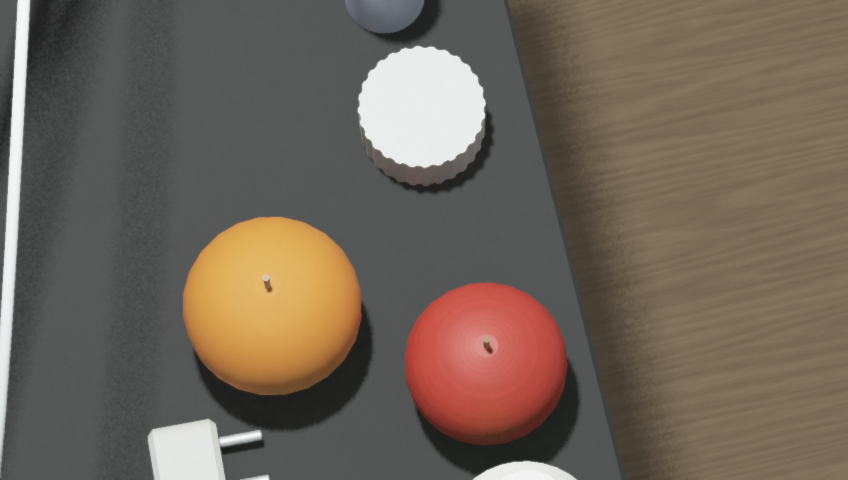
Between the cap at pixel (422, 115) and the point at (838, 40), which is further from where the shot was taken? Reply in plain English. -> My answer is the point at (838, 40).
How much distance separates the camera from the point at (421, 123)? Roughly is fine. Reply in plain English. -> Around 1.4 metres.
How far is the point at (593, 290) from where the picture was taken? Roughly is fine. Reply in plain English. -> Maybe 2.1 metres.
What's the additional depth of the point at (757, 26) compared with the point at (276, 397)? Roughly is fine. Reply in plain English. -> About 0.8 metres further away.
Please tell me the depth of the point at (596, 321) as seen from the camera. Roughly is fine. Reply in plain English. -> Estimated at 2.1 metres.
What depth would a depth sensor at the camera report for the point at (340, 433)? Roughly is fine. Reply in plain English. -> Its depth is about 1.3 metres.
